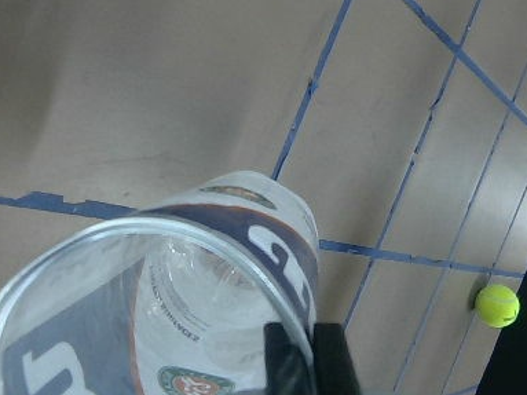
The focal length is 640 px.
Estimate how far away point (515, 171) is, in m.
0.993
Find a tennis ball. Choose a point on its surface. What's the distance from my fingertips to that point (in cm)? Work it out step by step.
Where the fingertips would meet: pixel (303, 363), depth ~ 16.0 cm
Tennis ball: pixel (496, 303), depth ~ 104.5 cm
Ahead = object depth - fingertip depth = 104.5 - 16.0 = 88.5 cm
Right of the fingertips ~ 38.4 cm
Down from the fingertips ~ 21.9 cm
Total distance = sqrt(ahead**2 + right**2 + down**2) = sqrt(88.5**2 + 38.4**2 + 21.9**2) = 98.9 cm
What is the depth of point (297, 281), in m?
0.172
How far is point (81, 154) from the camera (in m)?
0.361
